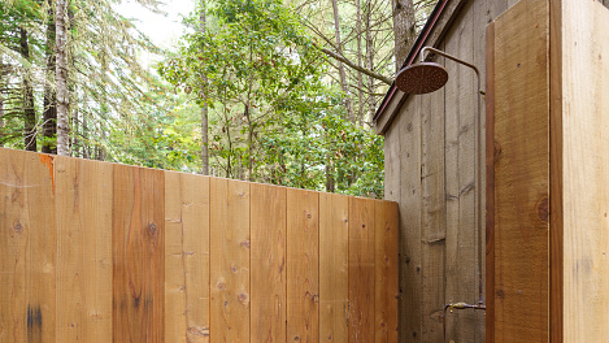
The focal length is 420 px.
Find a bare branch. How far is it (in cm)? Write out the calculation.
Location: (356, 66)
Edge pixels: (320, 48), (391, 83)
Span in pixels = sqrt((391 - 320)^2 + (83 - 48)^2) = 79 px
True span ≈ 80.5 cm
Distance from the camera = focal length * true span / span in pixels = 420 * 80.5 / 79 = 428.0 cm
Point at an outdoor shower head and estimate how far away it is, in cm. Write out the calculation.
Location: (421, 78)
Edge pixels: (395, 82), (447, 74)
Span in pixels = sqrt((447 - 395)^2 + (82 - 74)^2) = 53 px
True span ≈ 21.3 cm
Distance from the camera = focal length * true span / span in pixels = 420 * 21.3 / 53 = 168.8 cm
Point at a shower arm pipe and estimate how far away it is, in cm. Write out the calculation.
Location: (479, 159)
Edge pixels: (456, 57), (482, 307)
Span in pixels = sqrt((482 - 456)^2 + (307 - 57)^2) = 251 px
True span ≈ 103.3 cm
Distance from the camera = focal length * true span / span in pixels = 420 * 103.3 / 251 = 172.9 cm
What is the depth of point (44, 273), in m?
1.300
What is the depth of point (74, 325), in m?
1.340
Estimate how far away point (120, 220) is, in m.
1.426
